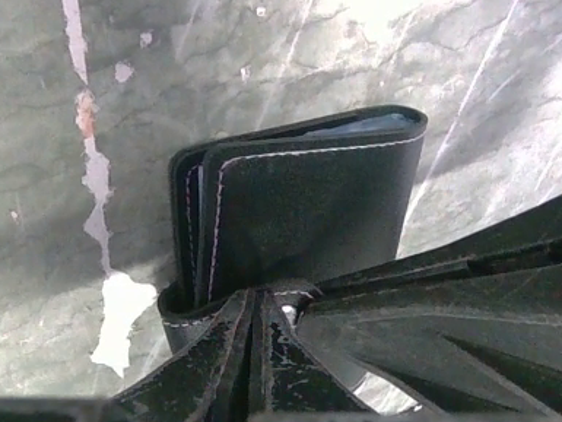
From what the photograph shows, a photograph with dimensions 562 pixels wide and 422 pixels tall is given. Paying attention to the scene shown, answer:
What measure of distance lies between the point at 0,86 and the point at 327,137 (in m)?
0.074

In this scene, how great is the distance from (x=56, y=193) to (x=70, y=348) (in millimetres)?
48

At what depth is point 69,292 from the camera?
146 mm

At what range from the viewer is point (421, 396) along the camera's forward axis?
15.1cm

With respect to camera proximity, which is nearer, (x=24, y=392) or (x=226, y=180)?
(x=226, y=180)

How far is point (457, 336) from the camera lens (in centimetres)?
13.7

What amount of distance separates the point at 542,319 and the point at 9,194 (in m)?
0.115

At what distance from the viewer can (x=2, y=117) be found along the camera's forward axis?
4.57 inches

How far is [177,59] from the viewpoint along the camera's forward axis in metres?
0.131

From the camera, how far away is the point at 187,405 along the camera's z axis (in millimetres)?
75

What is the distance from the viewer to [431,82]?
182 millimetres

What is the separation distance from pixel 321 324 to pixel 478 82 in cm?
10.2

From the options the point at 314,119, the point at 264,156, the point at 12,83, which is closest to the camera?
the point at 12,83

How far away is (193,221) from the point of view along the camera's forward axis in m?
0.141

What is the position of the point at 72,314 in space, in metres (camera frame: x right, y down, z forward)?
(-0.055, 0.027, 0.149)

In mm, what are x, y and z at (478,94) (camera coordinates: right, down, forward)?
(68, -40, 197)

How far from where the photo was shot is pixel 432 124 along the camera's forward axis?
0.192 m

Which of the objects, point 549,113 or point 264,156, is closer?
point 264,156

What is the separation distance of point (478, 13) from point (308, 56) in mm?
63

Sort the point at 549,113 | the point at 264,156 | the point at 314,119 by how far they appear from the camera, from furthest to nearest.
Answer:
the point at 549,113
the point at 314,119
the point at 264,156

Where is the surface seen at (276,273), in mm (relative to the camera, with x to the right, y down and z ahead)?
(-1, 17, 155)

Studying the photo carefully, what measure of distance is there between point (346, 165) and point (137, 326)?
0.247 ft
